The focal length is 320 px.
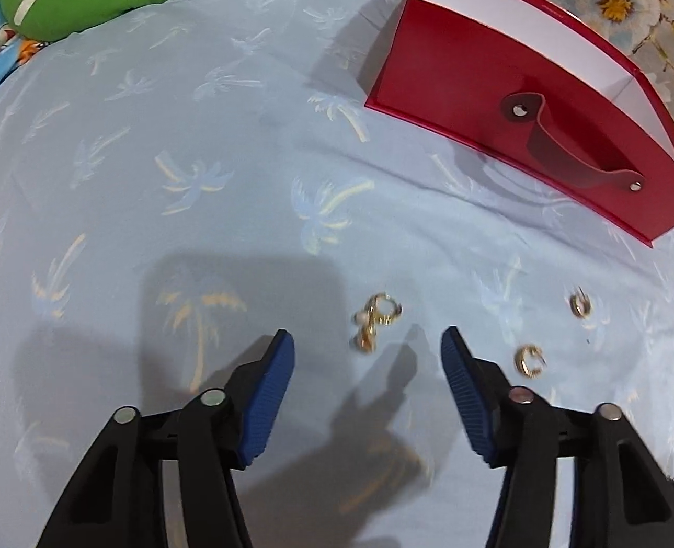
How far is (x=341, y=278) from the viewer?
0.150 meters

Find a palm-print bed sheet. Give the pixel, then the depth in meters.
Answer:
(156, 130), 0.170 meters

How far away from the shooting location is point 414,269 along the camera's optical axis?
0.518 feet

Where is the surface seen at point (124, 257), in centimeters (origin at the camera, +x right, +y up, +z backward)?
(-10.6, 0.6, -13.4)

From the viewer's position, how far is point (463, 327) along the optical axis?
5.85 inches

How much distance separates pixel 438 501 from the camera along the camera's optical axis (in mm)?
111

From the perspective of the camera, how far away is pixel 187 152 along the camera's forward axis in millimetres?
166

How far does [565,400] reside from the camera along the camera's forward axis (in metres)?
0.138

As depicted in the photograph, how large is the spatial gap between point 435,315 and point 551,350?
78mm

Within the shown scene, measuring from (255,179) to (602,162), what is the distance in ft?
0.815

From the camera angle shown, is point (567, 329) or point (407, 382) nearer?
point (407, 382)

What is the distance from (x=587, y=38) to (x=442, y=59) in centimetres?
30.8

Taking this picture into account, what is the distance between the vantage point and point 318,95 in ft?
0.677

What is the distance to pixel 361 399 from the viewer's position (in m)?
0.128

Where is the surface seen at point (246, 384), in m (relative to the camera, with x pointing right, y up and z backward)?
(-0.026, -0.032, -0.086)

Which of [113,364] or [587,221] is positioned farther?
[587,221]

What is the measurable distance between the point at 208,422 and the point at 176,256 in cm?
9.5

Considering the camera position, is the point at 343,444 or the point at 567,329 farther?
the point at 567,329
